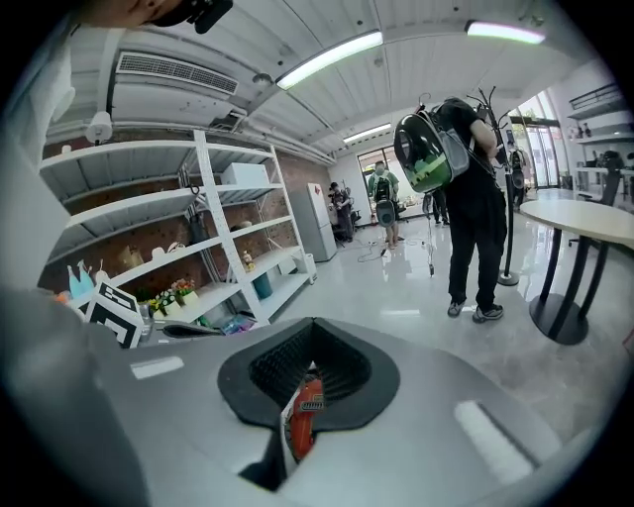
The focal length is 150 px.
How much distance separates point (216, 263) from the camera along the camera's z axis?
1574 mm

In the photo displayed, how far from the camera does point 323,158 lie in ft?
13.689

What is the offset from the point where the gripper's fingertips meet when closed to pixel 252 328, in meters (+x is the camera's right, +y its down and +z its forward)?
(-0.554, 0.635, 1.072)

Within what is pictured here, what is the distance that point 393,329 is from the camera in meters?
0.986

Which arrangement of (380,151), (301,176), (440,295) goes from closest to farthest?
(440,295) < (301,176) < (380,151)

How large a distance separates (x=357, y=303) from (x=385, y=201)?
1776mm

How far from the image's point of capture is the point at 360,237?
3.967 metres

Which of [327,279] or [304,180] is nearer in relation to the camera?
[327,279]

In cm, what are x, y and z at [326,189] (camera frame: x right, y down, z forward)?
(35.4, -200.3, 468.6)

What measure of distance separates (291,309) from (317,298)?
0.330 meters

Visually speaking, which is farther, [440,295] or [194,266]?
[194,266]

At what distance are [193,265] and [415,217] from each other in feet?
18.648

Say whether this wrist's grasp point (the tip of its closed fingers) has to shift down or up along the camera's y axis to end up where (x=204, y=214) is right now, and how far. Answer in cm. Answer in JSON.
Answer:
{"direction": "up", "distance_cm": 47.6}

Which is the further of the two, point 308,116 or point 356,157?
point 356,157

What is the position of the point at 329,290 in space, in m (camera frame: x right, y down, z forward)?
(0.173, 0.505, 1.840)

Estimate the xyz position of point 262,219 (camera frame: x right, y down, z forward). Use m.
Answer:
(-0.827, -0.484, 2.210)

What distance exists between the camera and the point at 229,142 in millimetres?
1837

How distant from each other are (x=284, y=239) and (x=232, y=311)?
154.2 cm

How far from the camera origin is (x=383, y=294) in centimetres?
142.9

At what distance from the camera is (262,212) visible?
2181 millimetres

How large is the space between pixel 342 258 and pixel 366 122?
3342 millimetres

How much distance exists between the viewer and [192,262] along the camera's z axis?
4.378 feet

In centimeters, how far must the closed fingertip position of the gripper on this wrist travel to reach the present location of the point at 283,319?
159.4

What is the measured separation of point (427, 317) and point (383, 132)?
5171 millimetres

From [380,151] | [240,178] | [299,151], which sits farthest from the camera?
[380,151]

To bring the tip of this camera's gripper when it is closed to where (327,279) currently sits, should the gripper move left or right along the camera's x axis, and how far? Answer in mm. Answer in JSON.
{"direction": "right", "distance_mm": 179}

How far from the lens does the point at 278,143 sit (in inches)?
95.75
